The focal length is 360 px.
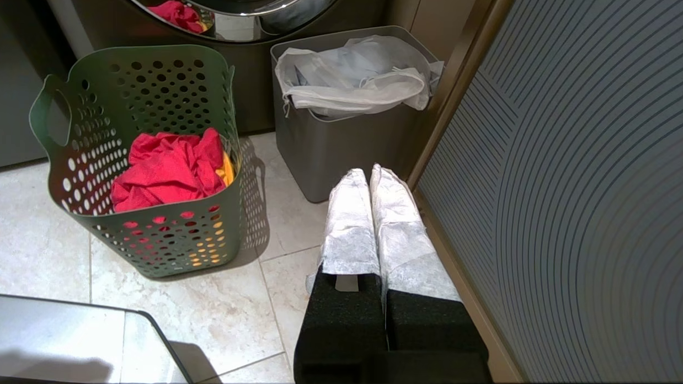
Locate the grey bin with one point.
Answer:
[327, 154]

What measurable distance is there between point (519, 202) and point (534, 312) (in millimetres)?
187

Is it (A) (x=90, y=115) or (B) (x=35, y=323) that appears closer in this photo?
(B) (x=35, y=323)

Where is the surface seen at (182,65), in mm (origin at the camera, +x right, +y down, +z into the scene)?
(-337, -268, 748)

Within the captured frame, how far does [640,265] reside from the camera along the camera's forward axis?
16.37 inches

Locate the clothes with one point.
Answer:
[167,167]

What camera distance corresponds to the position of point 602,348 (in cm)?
48.4

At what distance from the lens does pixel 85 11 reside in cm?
63.5

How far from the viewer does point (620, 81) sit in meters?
0.392

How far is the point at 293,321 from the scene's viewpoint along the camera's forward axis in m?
0.731

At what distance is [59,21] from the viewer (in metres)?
0.655

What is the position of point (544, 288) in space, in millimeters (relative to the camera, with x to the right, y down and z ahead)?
(318, 152, 556)

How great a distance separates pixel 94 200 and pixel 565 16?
0.763 meters

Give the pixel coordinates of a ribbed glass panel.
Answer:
(581, 186)

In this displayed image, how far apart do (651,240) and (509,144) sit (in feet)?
0.726

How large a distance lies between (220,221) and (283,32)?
17.58 inches

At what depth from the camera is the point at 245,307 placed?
73.4 cm

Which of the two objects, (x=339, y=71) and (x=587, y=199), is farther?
(x=339, y=71)

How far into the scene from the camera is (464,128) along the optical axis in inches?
25.34
